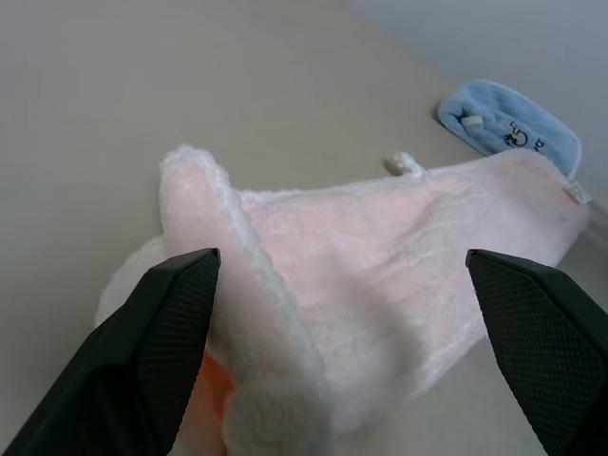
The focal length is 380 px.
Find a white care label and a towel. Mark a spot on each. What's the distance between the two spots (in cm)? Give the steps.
White care label: at (575, 189), depth: about 34.3 cm
Towel: at (492, 118), depth: about 39.3 cm
Offset across the image: about 9.6 cm
Depth offset = 39.3 - 34.3 = 5.0 cm
Total distance = sqrt(offset across the image^2 + depth offset^2) = sqrt(9.6^2 + 5.0^2) = 10.8 cm
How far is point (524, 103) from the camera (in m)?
0.399
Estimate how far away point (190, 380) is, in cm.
8.1
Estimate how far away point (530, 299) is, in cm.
7.6
